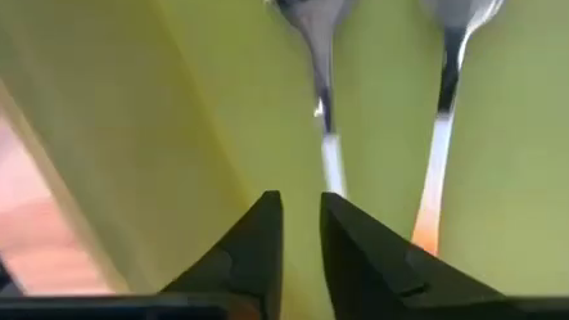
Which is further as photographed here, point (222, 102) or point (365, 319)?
point (222, 102)

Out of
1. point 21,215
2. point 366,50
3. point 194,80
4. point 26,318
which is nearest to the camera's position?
point 26,318

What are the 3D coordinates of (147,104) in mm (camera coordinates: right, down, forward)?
(-44, -18, 129)

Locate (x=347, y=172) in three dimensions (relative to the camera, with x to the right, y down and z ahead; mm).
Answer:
(20, 4, 139)

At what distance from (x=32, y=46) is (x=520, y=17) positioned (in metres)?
0.128

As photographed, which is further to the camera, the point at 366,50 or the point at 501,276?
the point at 501,276

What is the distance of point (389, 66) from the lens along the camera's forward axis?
11.9 centimetres

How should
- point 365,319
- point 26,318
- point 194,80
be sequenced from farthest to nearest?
1. point 194,80
2. point 365,319
3. point 26,318

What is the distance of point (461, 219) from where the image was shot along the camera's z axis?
137 mm

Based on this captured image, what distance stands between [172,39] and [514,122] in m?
0.108

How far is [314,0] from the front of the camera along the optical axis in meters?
0.114

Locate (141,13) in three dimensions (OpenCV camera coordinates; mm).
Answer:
(-46, -47, 129)

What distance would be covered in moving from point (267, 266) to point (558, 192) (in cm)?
10.1

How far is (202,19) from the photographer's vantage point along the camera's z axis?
130 mm

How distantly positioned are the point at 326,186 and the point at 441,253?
0.044 meters

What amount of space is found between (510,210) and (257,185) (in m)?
0.083

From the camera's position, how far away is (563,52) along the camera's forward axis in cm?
10.7

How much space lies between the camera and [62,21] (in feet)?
0.365

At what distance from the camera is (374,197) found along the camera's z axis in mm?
140

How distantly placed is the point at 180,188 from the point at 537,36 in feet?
0.364

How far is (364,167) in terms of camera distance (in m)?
0.136

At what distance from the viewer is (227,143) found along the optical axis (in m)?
0.149

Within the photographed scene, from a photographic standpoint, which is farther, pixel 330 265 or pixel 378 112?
pixel 378 112
